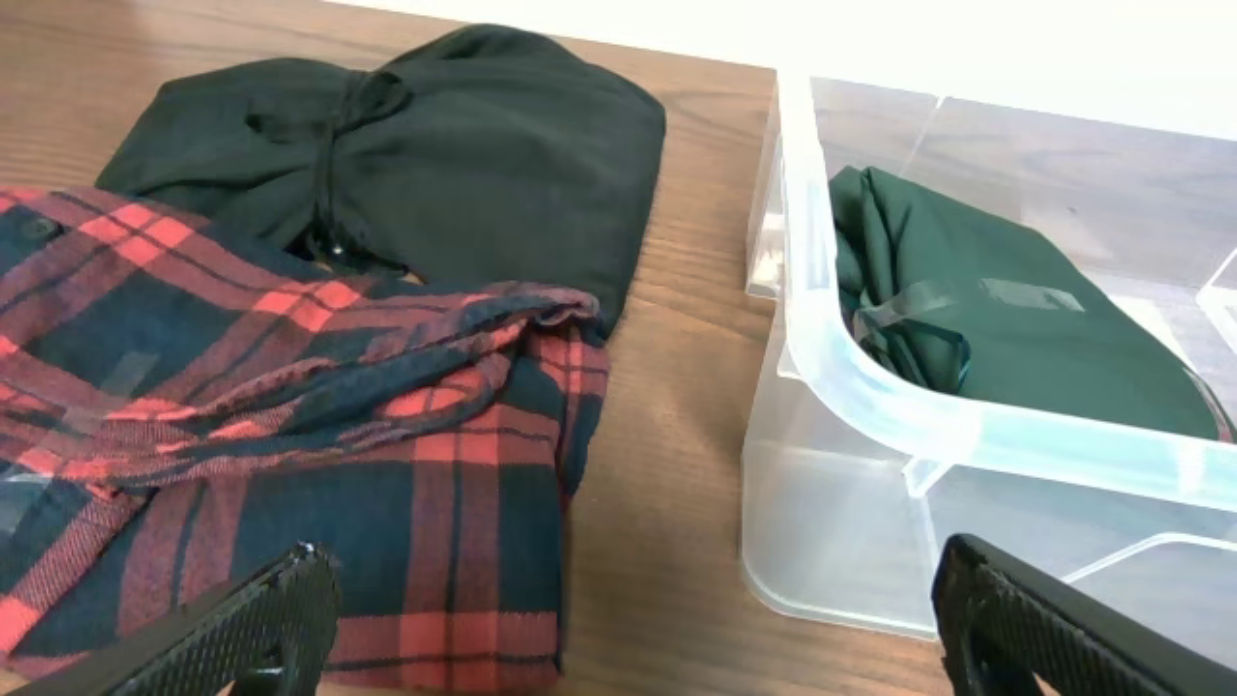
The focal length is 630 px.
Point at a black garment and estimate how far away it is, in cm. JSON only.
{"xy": [453, 165], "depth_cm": 31.7}
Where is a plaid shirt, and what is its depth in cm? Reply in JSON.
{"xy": [256, 403], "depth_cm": 21.1}
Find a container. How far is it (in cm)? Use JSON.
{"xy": [861, 513], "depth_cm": 17.1}
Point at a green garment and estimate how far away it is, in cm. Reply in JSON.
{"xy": [986, 319], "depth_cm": 25.1}
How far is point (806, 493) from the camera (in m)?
0.176
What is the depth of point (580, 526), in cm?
24.1
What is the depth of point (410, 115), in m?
0.335
